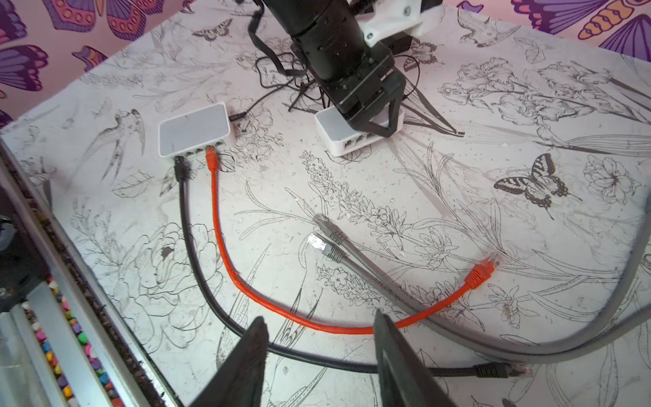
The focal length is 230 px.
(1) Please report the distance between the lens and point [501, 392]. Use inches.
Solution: 8 inches
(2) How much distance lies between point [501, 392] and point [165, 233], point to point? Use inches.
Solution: 15 inches
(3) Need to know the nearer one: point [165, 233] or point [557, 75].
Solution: Point [165, 233]
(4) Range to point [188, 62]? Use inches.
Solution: 17 inches
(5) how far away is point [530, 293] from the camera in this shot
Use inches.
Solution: 9 inches
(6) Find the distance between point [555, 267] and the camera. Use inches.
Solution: 9 inches
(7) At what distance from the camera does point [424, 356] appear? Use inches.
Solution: 9 inches
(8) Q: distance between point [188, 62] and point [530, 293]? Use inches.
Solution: 24 inches
